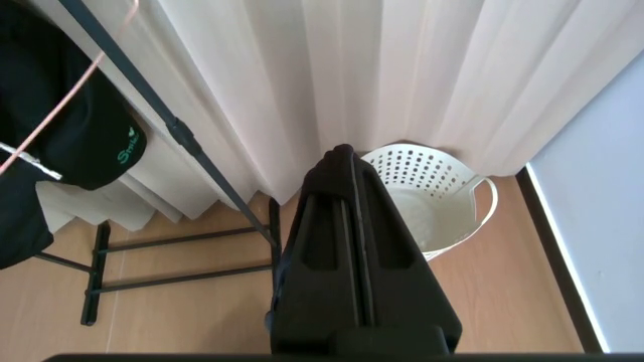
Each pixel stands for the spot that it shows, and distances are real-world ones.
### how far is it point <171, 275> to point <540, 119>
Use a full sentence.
The estimated distance from point <540, 119> to point <171, 275> is 146.5 cm.

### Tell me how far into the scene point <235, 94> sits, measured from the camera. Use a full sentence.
Relative to the camera, point <235, 94> sits at a depth of 80.8 cm.

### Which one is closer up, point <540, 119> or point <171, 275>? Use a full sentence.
Of point <540, 119> and point <171, 275>, the one in front from the camera's view is point <540, 119>.

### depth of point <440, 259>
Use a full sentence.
In camera coordinates, point <440, 259> has a depth of 127.3 cm.

